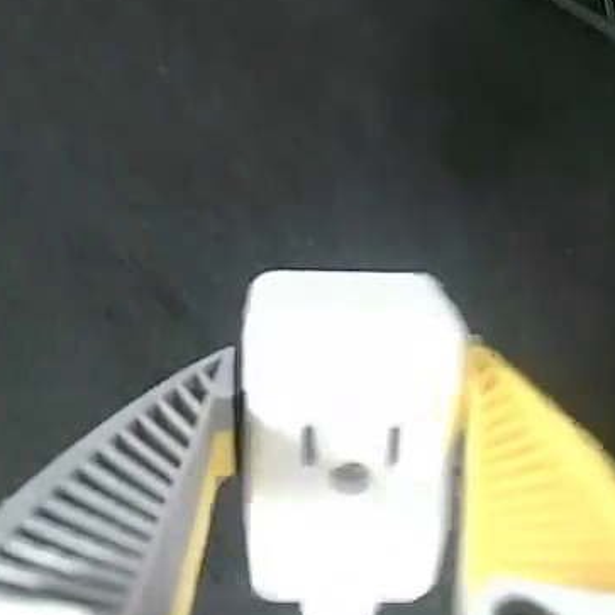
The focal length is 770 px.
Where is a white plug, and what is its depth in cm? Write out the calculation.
Pixel: (351, 356)
Edge pixels: (244, 450), (449, 454)
Apparent size = sqrt((449 - 244)**2 + (454 - 450)**2) = 205 px
Physical size ~ 3.1 cm
Distance = focal length * physical size / apparent size = 770 * 3.1 / 205 = 11.6 cm
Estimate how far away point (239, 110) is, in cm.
25.5
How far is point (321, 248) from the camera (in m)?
0.25
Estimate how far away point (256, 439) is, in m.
0.12
